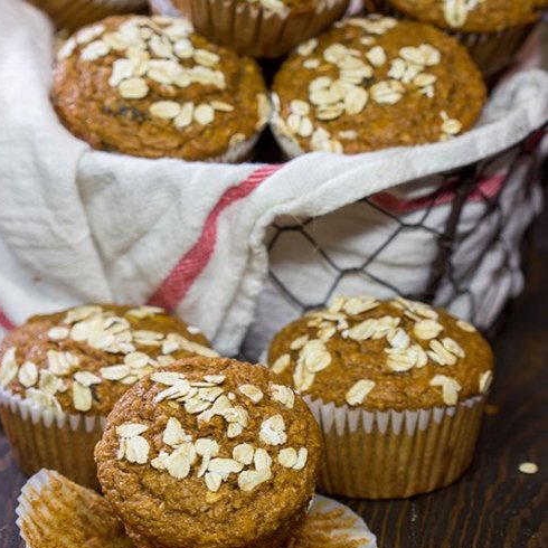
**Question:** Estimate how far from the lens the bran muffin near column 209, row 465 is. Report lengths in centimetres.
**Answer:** ~49.8 centimeters.

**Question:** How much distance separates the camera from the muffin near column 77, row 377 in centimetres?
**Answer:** ~55.3 centimeters.

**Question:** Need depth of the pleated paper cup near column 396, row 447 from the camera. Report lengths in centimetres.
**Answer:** ~55.4 centimeters.

